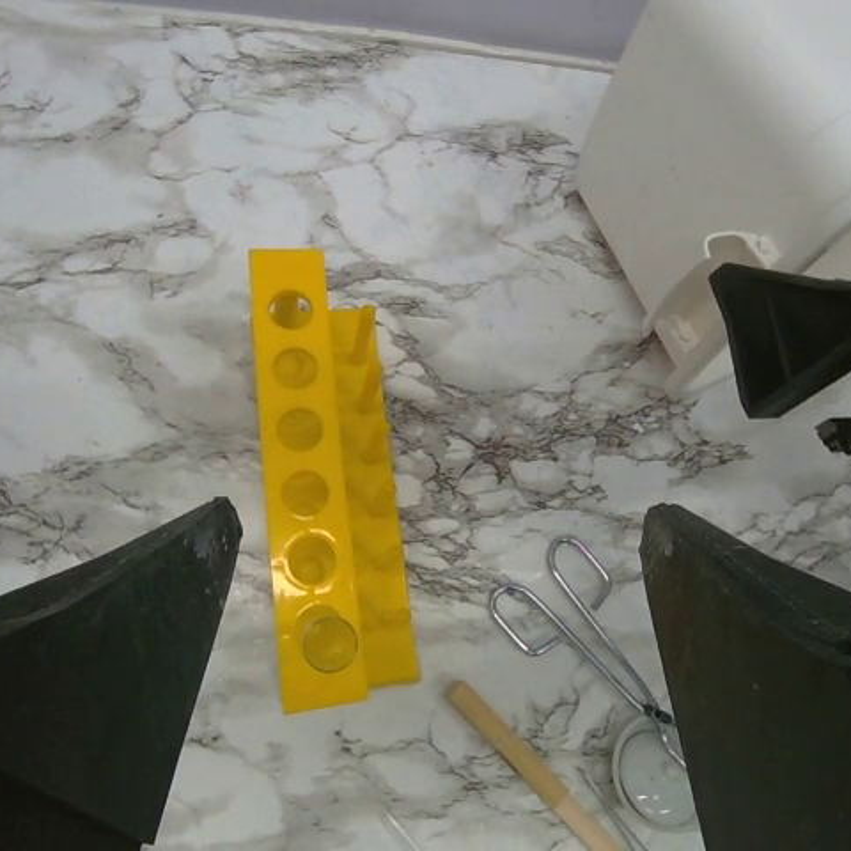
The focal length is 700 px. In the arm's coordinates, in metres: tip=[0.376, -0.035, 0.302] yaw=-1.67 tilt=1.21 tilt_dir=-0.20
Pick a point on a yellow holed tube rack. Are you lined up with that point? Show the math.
Yellow holed tube rack: at (346, 637)
Spot straight below the gripper: (354, 599)
Error right in the picture ≈ -0.003 m
Error up in the picture ≈ -0.017 m
Picture right, in the arm's axes = (cos(yaw), sin(yaw)) = (cos(-1.67), sin(-1.67)) = (-0.099, -0.995)
Picture up, in the arm's axes = (-sin(yaw), cos(yaw)) = (0.995, -0.099)
Move = error right * picture right + error up * picture up = -0.003 * (-0.099, -0.995) + (-0.017) * (0.995, -0.099) = (-0.017, 0.005) m
Target = tip + move = (0.376, -0.035) + (-0.017, 0.005) = (0.359, -0.030) m
Length of the move = sqrt((-0.017)^2 + 0.005^2) = 0.018 m
Lined up (within 0.02 m)? 0.018 < 0.02, so yes
